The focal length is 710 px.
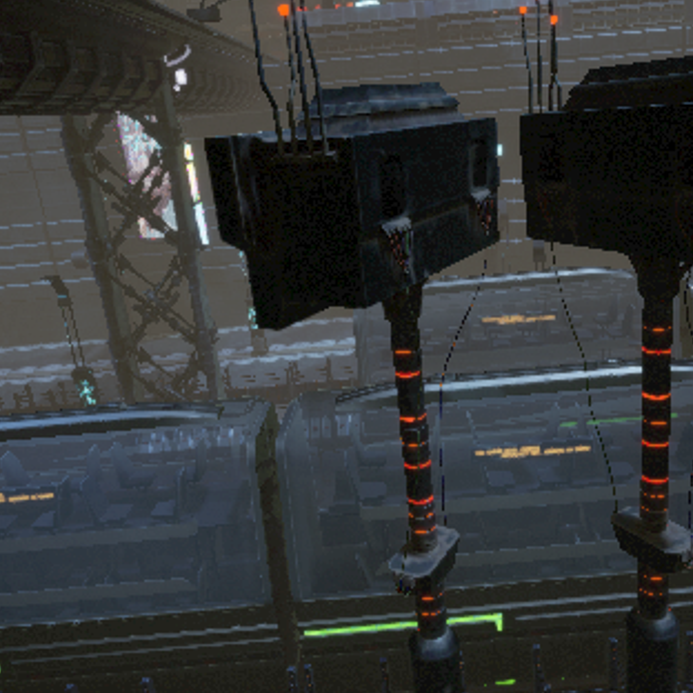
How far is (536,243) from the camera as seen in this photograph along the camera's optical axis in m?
21.5

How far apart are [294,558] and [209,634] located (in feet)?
6.45

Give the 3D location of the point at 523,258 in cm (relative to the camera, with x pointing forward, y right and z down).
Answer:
(3389, 871, -429)

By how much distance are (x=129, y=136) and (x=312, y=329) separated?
12023mm

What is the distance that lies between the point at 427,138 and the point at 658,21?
101ft

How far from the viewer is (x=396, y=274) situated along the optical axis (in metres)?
5.58

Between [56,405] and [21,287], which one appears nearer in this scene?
[56,405]

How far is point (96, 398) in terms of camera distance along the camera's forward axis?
23969mm

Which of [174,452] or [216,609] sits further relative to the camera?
[174,452]

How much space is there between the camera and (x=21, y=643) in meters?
12.2

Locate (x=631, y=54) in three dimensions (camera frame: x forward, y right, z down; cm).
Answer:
(3053, 1284, -1308)

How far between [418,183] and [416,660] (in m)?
5.12

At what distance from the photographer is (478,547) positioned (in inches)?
532

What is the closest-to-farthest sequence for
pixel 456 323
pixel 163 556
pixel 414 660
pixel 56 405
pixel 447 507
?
pixel 414 660, pixel 447 507, pixel 163 556, pixel 56 405, pixel 456 323

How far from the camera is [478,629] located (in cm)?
1159

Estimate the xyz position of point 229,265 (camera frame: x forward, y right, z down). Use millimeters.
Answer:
(34894, -5457, -3936)

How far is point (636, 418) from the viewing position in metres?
17.3

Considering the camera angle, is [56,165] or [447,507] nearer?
[447,507]

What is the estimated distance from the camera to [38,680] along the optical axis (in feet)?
40.8

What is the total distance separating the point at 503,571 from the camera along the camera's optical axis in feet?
39.8

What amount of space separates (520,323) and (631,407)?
3.60 metres

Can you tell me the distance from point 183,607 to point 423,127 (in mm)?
9198

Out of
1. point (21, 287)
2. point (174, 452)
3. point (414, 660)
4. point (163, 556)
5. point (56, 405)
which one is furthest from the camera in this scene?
point (21, 287)
